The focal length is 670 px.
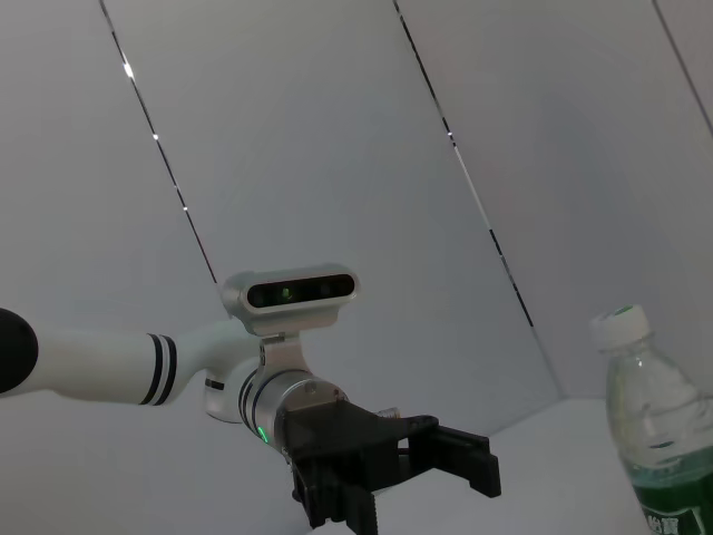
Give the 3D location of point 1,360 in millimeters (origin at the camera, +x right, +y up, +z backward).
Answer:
(-249, -63, -468)

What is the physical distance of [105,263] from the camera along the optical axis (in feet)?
2.802

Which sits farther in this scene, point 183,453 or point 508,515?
point 183,453

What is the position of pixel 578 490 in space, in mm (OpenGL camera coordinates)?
(209, -216, -663)

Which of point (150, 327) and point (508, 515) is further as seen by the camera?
point (150, 327)

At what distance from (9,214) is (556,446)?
724mm

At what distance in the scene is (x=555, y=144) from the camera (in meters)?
0.843

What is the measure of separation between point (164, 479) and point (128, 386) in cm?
34.0

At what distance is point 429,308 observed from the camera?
982 millimetres

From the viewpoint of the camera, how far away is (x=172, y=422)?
2.784 ft

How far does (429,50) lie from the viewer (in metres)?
1.010

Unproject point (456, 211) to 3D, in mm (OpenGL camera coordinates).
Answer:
(139, 88, -1017)

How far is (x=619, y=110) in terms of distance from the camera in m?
0.733

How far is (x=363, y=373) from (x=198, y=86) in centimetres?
45.7

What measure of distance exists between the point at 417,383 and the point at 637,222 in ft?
1.220

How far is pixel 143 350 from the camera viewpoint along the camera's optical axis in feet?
1.812

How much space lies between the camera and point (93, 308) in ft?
2.760

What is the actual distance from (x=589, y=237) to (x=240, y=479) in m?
0.536

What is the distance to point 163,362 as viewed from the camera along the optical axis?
1.831ft

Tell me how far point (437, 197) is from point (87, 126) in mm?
491

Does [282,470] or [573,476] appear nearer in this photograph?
[573,476]
